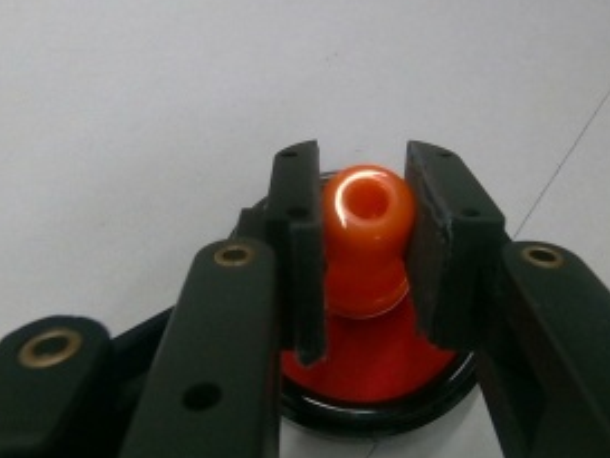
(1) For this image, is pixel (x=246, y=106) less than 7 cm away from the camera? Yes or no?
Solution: no
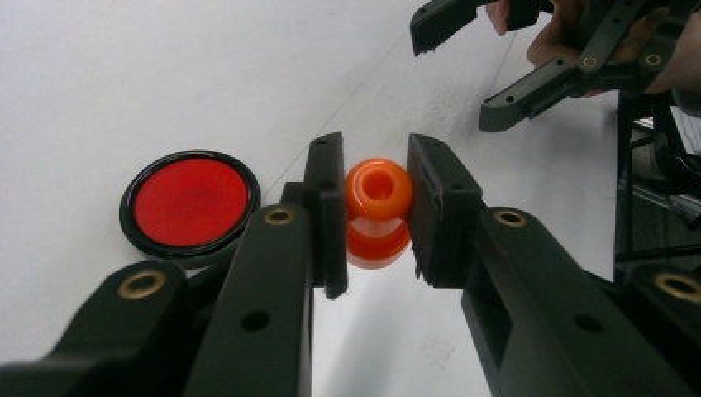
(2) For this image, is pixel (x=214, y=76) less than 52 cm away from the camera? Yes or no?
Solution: yes
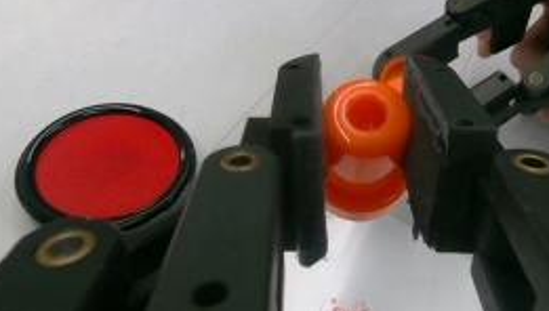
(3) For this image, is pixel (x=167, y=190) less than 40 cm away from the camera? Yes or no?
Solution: yes
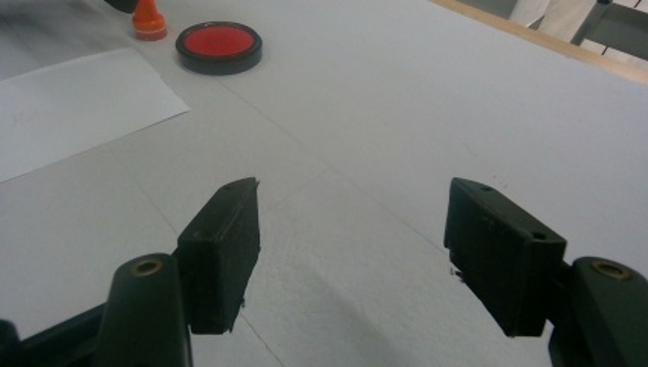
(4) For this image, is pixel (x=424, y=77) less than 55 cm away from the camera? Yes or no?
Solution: yes
